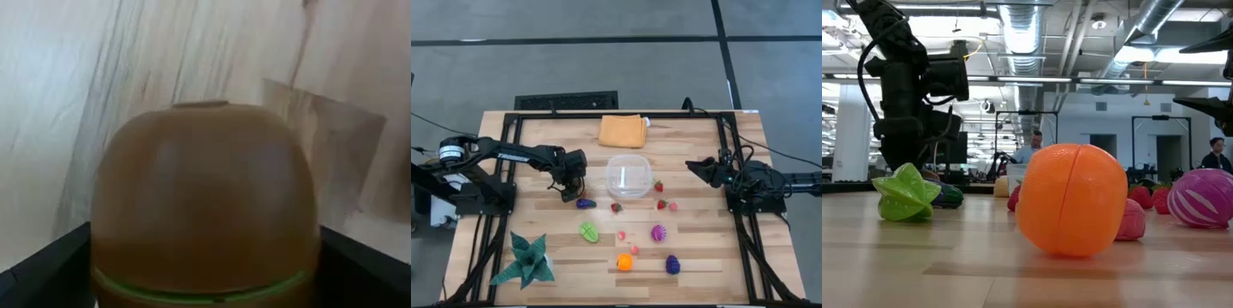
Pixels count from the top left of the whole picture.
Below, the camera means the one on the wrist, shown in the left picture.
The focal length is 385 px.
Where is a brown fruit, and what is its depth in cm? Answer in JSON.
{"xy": [203, 231], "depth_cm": 7.1}
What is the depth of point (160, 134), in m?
0.076
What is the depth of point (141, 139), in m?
0.078
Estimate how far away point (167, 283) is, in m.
0.072
